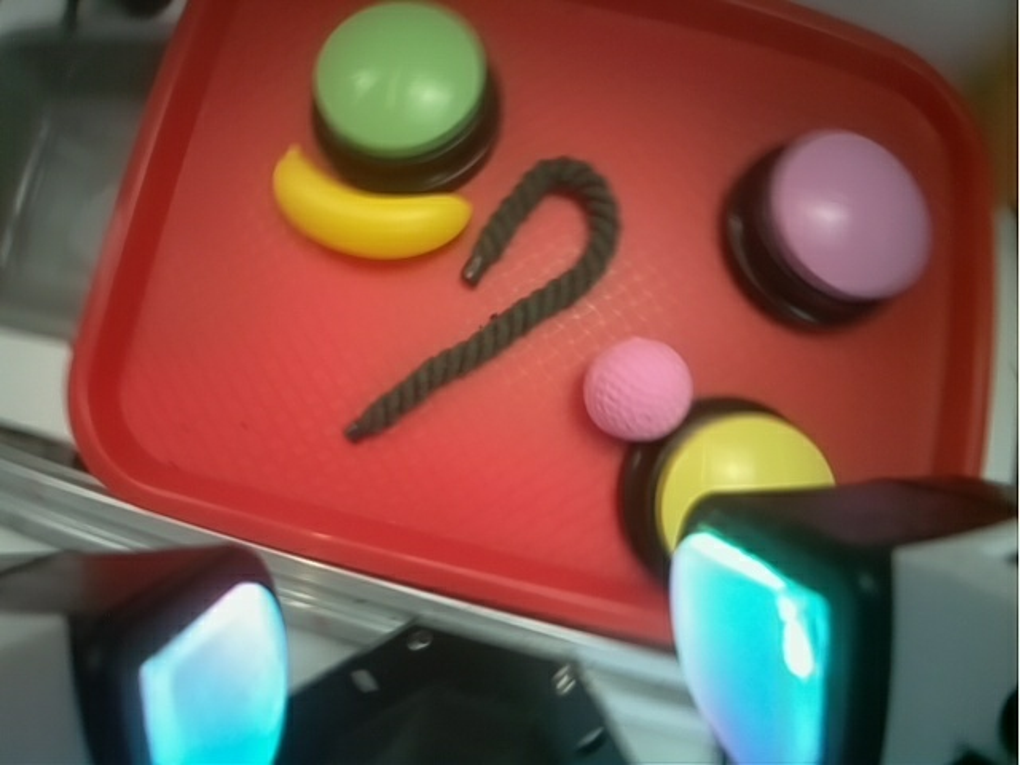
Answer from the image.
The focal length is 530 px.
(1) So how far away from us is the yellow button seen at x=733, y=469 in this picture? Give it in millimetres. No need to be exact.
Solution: 195
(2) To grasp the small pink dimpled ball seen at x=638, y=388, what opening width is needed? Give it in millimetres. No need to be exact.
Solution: 42
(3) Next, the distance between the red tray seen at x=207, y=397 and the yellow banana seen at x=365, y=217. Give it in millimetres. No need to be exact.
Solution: 106
